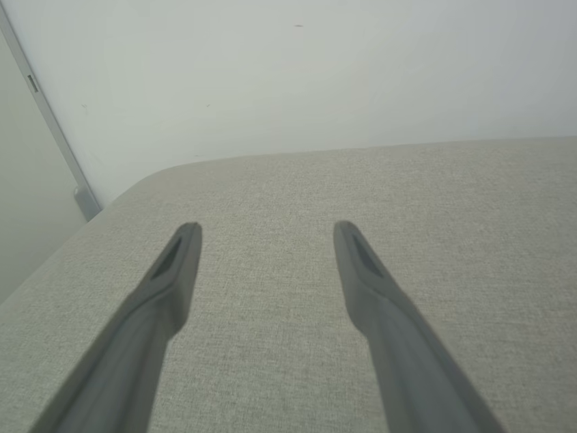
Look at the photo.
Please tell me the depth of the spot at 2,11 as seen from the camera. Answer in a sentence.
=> From where the picture was taken, the spot at 2,11 is about 64.1cm away.
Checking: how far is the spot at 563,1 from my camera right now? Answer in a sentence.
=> The estimated depth of the spot at 563,1 from the camera is 48.4cm.
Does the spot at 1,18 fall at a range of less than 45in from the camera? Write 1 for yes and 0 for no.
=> 1
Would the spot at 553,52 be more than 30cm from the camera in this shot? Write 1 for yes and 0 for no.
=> 1
